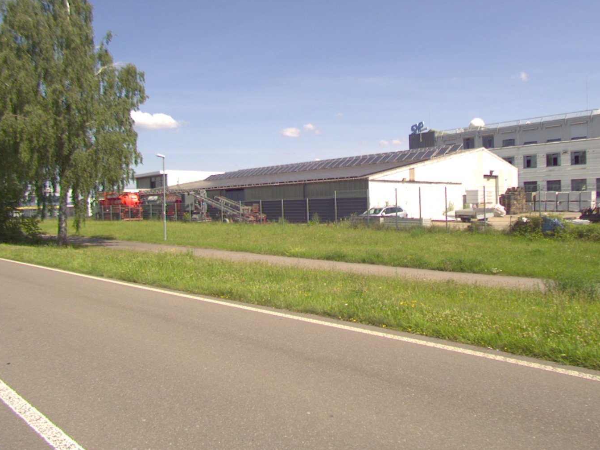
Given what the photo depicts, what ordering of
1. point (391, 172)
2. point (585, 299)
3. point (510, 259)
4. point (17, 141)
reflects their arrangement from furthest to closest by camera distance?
point (391, 172) → point (17, 141) → point (510, 259) → point (585, 299)

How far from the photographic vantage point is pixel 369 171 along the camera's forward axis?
118 ft

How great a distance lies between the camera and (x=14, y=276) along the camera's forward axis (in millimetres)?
11970

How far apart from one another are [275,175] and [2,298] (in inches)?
1775

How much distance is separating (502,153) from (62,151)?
59.7 m

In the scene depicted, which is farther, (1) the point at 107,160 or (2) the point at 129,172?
(1) the point at 107,160

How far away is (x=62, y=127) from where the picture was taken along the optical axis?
2137 cm

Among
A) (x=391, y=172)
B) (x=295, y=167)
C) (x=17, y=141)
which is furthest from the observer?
(x=295, y=167)

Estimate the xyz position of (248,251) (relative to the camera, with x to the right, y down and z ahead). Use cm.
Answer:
(-245, 122, 2150)

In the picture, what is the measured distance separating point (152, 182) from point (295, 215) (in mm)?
39850

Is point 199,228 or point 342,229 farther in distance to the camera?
point 199,228

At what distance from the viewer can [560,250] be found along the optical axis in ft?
53.8

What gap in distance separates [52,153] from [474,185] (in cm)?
3739

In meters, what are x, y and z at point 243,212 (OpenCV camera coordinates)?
(-4.60, -0.97, 36.73)

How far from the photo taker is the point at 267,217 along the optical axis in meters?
32.7

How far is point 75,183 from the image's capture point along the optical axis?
2227cm

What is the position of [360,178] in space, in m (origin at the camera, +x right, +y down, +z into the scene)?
(4.53, -3.36, 32.70)

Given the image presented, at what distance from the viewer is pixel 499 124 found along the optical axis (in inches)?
2566

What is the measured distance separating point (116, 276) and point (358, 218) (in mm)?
17825

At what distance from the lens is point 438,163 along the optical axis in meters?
39.2

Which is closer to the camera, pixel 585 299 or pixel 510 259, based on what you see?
pixel 585 299

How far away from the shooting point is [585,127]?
57.0 m

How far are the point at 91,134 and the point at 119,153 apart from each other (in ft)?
11.4
